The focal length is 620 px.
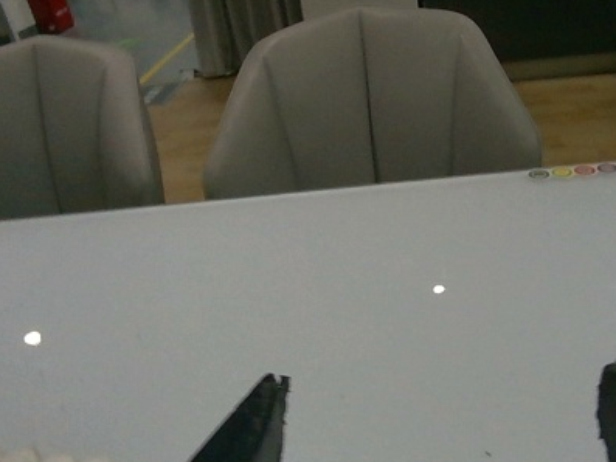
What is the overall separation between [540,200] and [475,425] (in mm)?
351

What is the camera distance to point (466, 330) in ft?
1.776

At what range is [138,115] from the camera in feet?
3.101

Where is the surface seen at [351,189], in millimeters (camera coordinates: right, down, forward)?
(58, -54, 810)

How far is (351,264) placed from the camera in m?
0.662

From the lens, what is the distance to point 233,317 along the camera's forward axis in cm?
61.4

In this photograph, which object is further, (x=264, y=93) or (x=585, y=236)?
(x=264, y=93)

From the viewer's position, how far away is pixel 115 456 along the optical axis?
477mm

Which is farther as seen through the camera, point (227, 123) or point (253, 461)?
point (227, 123)

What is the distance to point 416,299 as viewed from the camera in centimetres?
59.2

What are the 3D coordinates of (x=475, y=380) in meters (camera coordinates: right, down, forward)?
(0.136, 0.122, 0.490)

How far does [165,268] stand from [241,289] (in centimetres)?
10.8

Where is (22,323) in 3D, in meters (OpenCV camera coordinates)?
(-0.293, 0.096, 0.660)

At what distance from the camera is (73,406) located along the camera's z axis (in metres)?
0.537

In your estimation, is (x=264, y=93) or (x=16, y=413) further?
(x=264, y=93)

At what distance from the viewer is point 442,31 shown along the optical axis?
899mm

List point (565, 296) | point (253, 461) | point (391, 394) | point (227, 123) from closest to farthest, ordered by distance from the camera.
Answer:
point (253, 461) → point (391, 394) → point (565, 296) → point (227, 123)

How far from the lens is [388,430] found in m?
0.461

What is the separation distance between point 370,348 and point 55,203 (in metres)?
0.700

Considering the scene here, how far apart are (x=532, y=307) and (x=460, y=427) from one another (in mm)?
157

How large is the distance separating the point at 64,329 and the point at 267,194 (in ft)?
1.187

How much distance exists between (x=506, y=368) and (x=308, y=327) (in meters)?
0.186

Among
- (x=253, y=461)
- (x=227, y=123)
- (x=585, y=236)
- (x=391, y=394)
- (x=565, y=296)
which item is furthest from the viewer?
(x=227, y=123)
